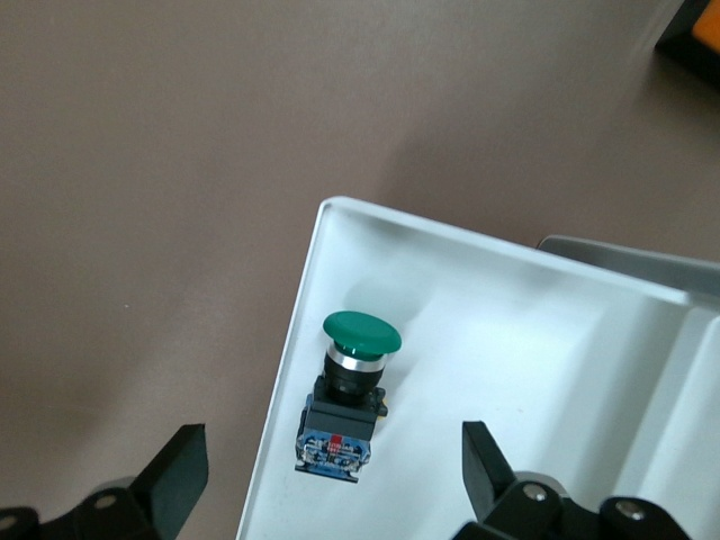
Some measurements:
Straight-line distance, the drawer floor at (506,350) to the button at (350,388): 3 inches.
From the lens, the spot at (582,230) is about 12 inches away.
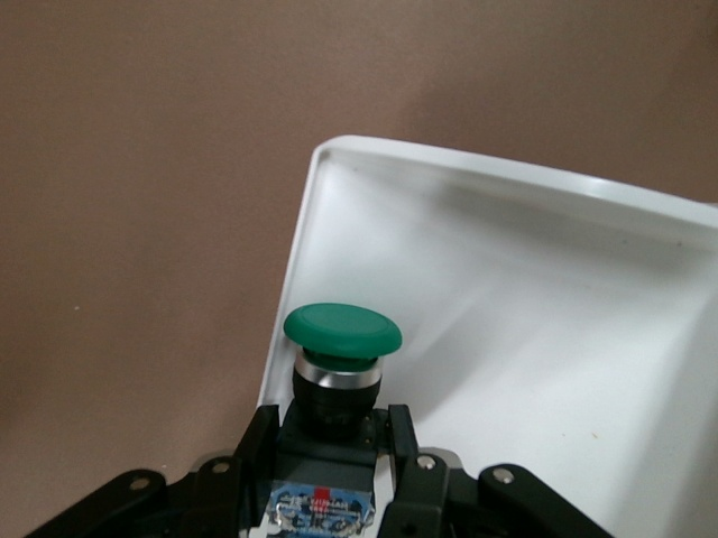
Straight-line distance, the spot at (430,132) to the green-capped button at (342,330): 6 inches.
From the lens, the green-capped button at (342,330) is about 5 inches away.
